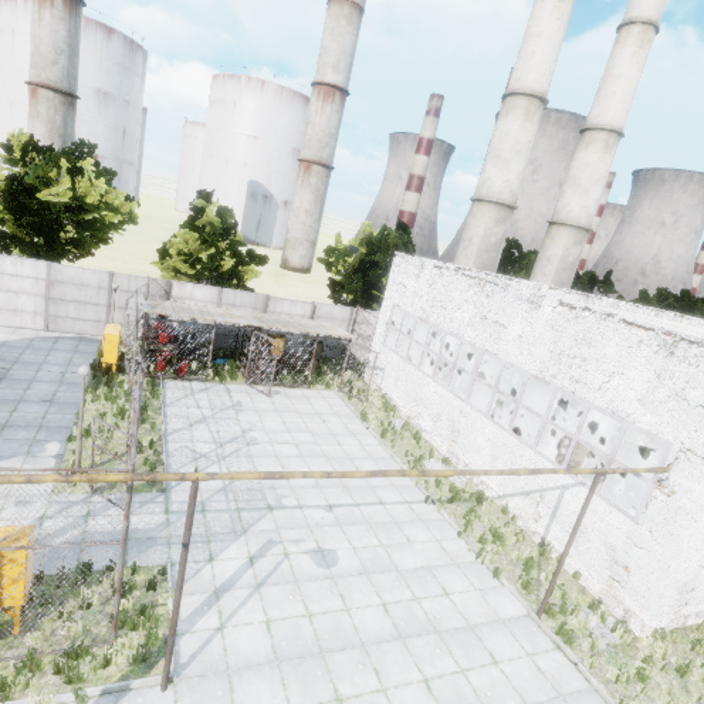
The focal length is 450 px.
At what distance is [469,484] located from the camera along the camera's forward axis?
18.1 metres

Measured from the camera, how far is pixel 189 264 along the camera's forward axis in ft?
86.3

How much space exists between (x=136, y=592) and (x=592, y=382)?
13.8m

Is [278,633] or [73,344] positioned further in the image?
[73,344]

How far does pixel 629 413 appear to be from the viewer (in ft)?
43.6

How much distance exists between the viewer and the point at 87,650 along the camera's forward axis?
833 centimetres

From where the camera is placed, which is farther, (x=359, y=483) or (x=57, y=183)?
(x=57, y=183)

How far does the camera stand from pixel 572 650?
11435 mm

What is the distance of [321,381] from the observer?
25.3 metres

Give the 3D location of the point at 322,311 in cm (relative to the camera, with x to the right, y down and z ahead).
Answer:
(-195, -263, 2967)

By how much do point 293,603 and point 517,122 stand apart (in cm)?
2829

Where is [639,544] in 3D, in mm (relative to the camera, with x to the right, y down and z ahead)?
(7860, 5282, 12676)

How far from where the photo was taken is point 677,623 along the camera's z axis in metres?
13.1

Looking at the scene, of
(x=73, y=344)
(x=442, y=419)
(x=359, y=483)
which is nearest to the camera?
(x=359, y=483)

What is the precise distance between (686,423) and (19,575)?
15343 millimetres

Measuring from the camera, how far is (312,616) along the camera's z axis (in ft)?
34.5

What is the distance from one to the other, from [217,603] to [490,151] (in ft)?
93.8

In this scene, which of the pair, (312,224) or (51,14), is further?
(312,224)

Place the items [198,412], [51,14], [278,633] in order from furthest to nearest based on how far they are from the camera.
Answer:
[51,14]
[198,412]
[278,633]

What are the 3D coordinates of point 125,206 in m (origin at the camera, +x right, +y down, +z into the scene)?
(-13.84, -8.86, 27.33)

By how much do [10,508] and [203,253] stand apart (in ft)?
58.9

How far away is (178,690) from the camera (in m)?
8.22

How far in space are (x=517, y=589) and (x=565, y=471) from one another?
4.84 meters
